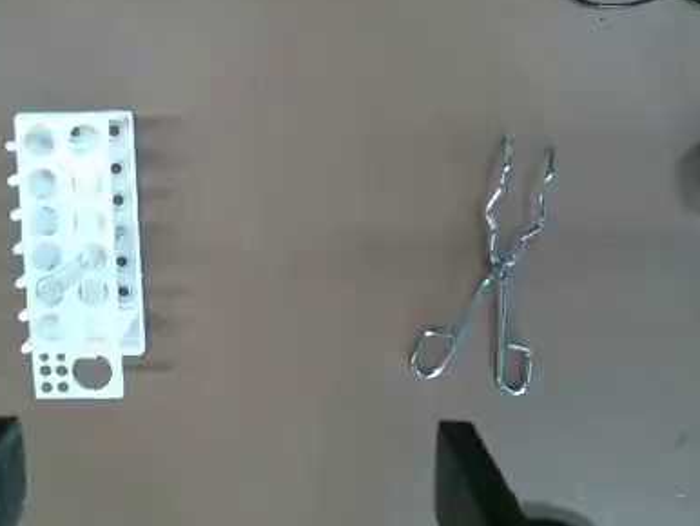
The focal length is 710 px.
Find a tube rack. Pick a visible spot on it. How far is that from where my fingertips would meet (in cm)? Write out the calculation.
Where the fingertips would meet: pixel (234, 430), depth: about 15.6 cm
Tube rack: pixel (73, 256), depth: about 53.9 cm
Forward = object depth - fingertip depth = 53.9 - 15.6 = 38.3 cm
Right of the fingertips: about -14.3 cm
Down from the fingertips: about -0.9 cm
Straight-line distance = sqrt(forward^2 + right^2 + down^2) = sqrt(38.3^2 + (-14.3)^2 + (-0.9)^2) = 40.9 cm
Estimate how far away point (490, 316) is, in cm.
63.8
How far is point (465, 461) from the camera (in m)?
0.12
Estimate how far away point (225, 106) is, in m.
0.61
